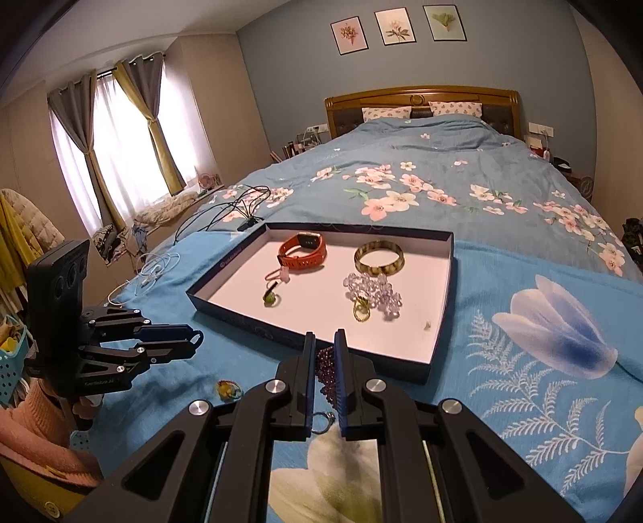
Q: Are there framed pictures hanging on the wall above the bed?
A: Yes, framed pictures hang on the wall above the bed.
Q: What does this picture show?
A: A bedroom seen from a gripper's camera, with a shallow box of jewelry on a bed covered in blue floral bedding, another gripper at the left, and a curtained window behind.
Q: Depth to the surface at (299, 471), please. Use cm.
A: 13.5 cm
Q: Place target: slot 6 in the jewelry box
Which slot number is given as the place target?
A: The place target is slot 6.
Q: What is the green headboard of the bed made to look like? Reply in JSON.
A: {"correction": "The headboard is brown, not green.", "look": "wood"}
